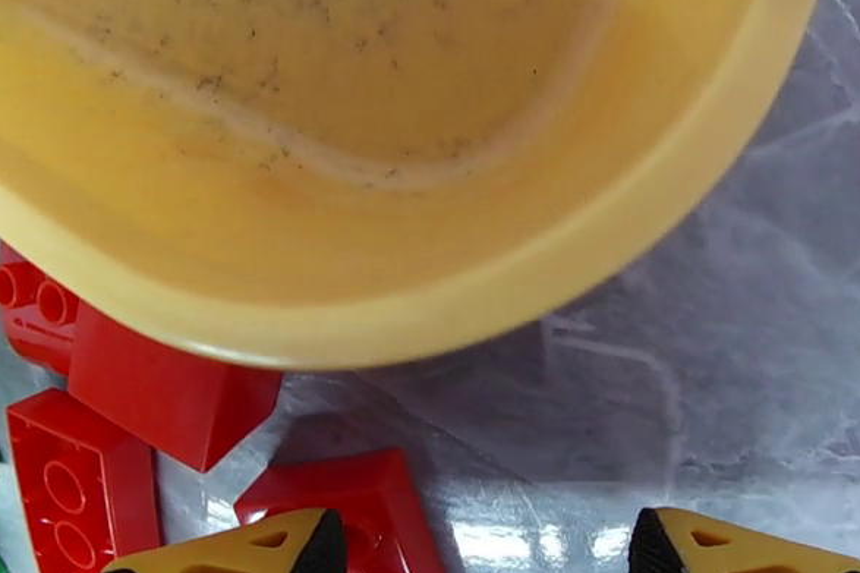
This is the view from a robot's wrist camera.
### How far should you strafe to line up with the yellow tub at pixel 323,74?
left: 3.2 cm

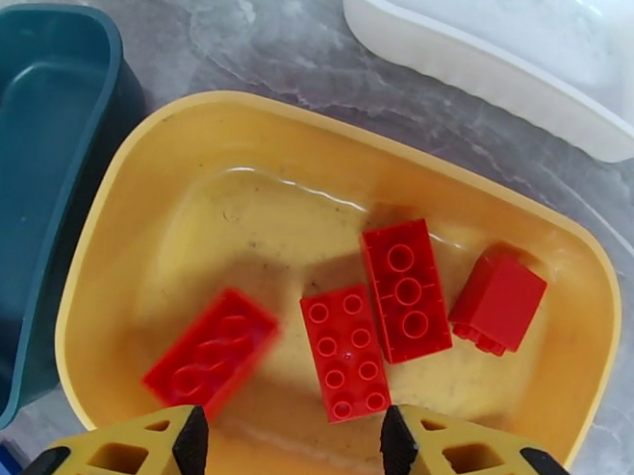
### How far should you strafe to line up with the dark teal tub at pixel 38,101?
left: 18.1 cm

